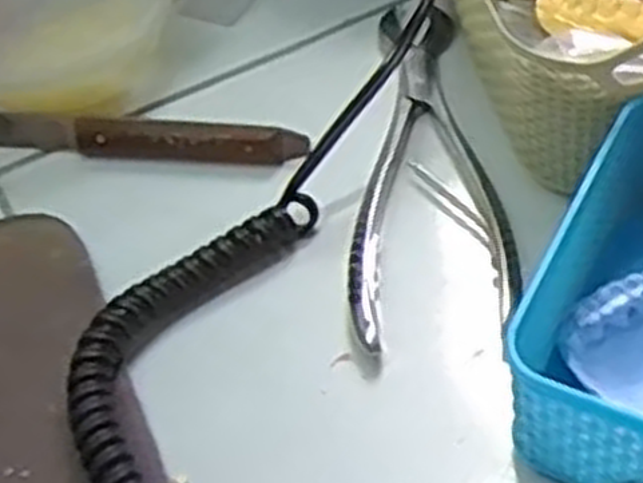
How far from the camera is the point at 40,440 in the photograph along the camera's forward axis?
395 millimetres

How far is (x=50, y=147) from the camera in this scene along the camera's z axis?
1.640 ft

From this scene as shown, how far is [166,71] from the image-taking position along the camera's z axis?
1.675 ft

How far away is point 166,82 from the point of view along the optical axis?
0.510 metres

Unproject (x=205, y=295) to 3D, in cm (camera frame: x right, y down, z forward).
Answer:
(-4.3, 2.0, 42.3)

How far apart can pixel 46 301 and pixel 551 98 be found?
0.688 feet

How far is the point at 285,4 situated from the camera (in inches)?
20.74

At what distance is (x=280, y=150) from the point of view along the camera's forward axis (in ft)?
1.510

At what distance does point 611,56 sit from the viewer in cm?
35.4

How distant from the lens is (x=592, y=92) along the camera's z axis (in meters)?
0.365

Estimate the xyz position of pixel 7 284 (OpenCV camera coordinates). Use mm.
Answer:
(-121, 16, 447)

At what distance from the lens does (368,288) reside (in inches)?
16.06

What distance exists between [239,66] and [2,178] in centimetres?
11.4

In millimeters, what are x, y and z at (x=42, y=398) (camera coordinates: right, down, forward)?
(-97, 55, 404)
